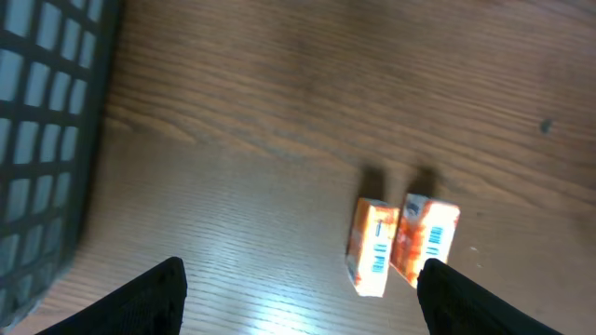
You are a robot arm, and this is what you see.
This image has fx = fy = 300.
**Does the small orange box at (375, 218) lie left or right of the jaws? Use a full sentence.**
For alignment with the small orange box at (375, 218), the direction of travel is right.

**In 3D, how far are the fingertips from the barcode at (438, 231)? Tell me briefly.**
Distance from the fingertips to the barcode at (438, 231): 19.0cm.

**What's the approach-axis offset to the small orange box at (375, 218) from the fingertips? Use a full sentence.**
The forward distance from the fingertips along the approach axis to the small orange box at (375, 218) is 13.0cm.

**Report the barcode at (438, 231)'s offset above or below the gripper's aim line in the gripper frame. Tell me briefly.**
Shift 8.3cm down.

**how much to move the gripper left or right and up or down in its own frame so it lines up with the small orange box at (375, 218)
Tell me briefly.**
Move 6.1cm right and 7.1cm down.

